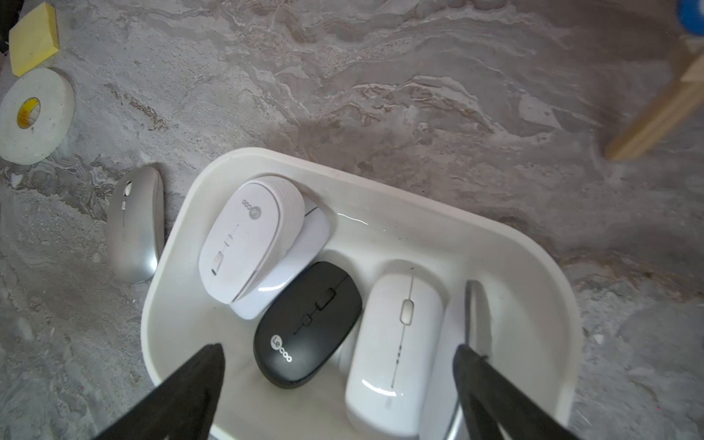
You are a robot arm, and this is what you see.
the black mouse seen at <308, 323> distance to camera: 183 millimeters
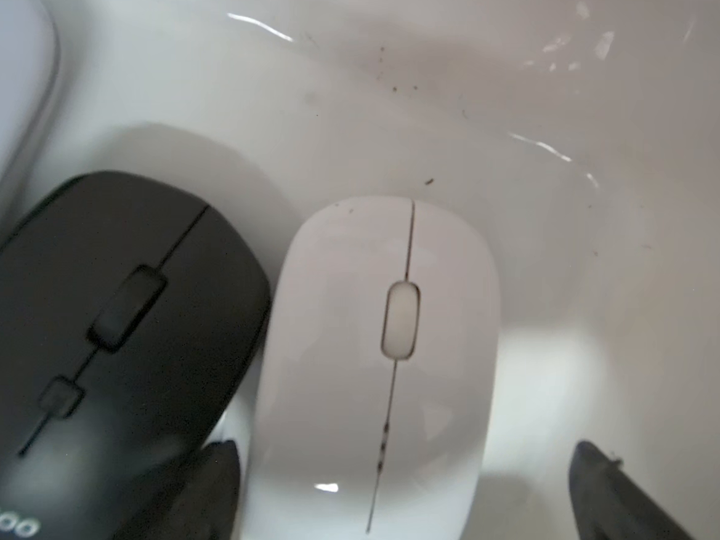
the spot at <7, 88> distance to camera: 85 millimeters
